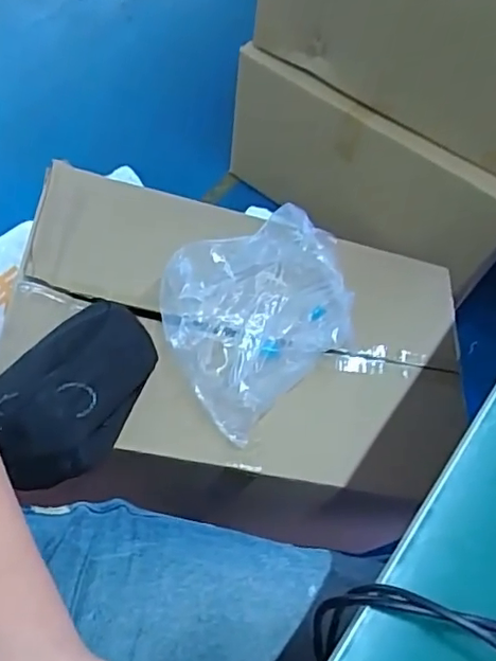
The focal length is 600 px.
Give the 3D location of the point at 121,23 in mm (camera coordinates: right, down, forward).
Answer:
(-371, -893, 1790)

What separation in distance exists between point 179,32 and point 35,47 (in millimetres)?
422

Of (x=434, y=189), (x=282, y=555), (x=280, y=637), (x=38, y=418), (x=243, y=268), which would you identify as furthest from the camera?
(x=434, y=189)

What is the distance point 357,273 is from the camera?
0.956 m

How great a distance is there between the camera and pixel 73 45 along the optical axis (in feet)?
5.768

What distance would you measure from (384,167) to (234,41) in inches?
26.95

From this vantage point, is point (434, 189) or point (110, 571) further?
point (434, 189)

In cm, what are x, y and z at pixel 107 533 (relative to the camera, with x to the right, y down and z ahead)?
(-12.2, 17.7, 50.7)

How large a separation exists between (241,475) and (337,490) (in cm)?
12.5

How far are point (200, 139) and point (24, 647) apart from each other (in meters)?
1.582

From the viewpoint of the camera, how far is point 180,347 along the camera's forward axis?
0.752m

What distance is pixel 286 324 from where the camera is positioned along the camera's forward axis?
830mm

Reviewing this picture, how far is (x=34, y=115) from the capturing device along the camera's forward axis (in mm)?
1646

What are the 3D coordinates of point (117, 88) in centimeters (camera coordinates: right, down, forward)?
(-36.6, -67.3, 169.6)

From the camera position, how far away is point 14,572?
28.2 centimetres

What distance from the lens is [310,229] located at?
0.872 metres

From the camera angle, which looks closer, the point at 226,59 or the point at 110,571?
the point at 110,571

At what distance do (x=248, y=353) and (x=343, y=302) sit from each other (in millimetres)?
194

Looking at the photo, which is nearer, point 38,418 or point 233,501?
point 38,418

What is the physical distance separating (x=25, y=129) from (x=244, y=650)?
149.5 centimetres

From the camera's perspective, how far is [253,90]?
5.111 feet

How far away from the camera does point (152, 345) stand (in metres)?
0.771

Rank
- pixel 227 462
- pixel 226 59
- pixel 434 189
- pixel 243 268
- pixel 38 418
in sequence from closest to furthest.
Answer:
pixel 38 418 → pixel 227 462 → pixel 243 268 → pixel 434 189 → pixel 226 59
